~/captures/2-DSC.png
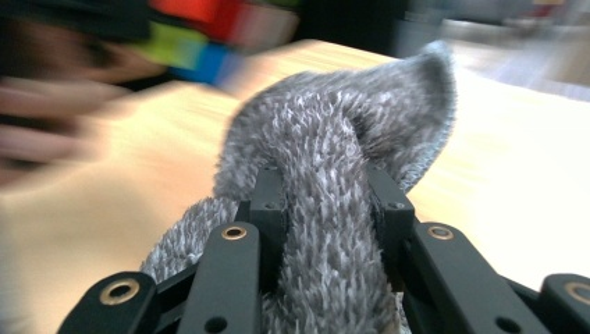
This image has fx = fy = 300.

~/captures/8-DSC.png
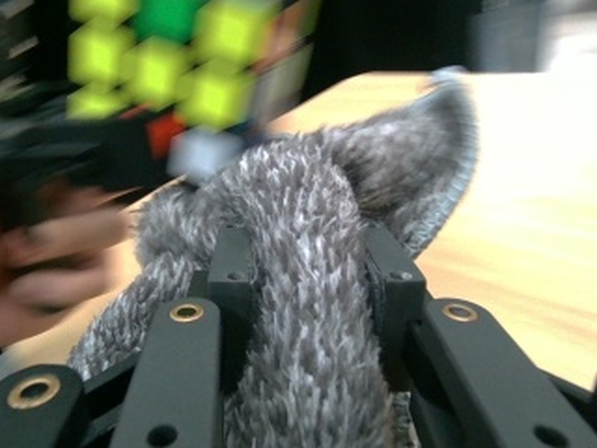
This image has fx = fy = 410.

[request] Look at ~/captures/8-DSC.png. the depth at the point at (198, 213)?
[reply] About 9.9 centimeters
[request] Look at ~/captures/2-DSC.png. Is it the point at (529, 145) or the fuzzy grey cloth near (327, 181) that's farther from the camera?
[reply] The point at (529, 145)
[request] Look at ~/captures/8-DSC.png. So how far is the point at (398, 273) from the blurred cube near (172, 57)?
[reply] About 8.9 centimeters
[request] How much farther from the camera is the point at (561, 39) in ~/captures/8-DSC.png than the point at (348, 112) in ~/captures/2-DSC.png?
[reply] 225.9 centimeters
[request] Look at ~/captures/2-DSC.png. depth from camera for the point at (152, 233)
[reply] About 23.3 centimeters
